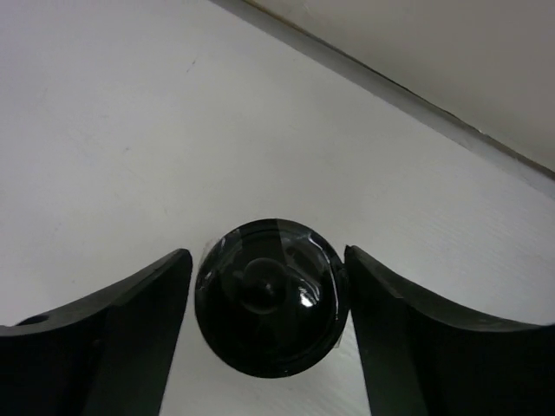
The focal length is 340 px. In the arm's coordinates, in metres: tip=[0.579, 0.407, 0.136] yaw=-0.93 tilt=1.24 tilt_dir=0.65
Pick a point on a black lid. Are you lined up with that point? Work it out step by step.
Black lid: at (270, 308)
Going straight down, the gripper lands at: (267, 254)
Offset right in the image ≈ 0.003 m
Offset up in the image ≈ -0.025 m
Image right, in the arm's axes = (cos(yaw), sin(yaw)) = (cos(-0.93), sin(-0.93)) = (0.598, -0.802)
Image up, in the arm's axes = (-sin(yaw), cos(yaw)) = (0.802, 0.598)
Move = offset right × image right + offset up × image up = 0.003 × (0.598, -0.802) + (-0.025) × (0.802, 0.598) = (-0.018, -0.017) m
Goal = tip + move = (0.579, 0.407) + (-0.018, -0.017) = (0.561, 0.390) m
Length of the move = √((-0.018)² + (-0.017)²) = 0.025 m
Lined up (within 0.02 m)? 0.025 ≥ 0.02, so no
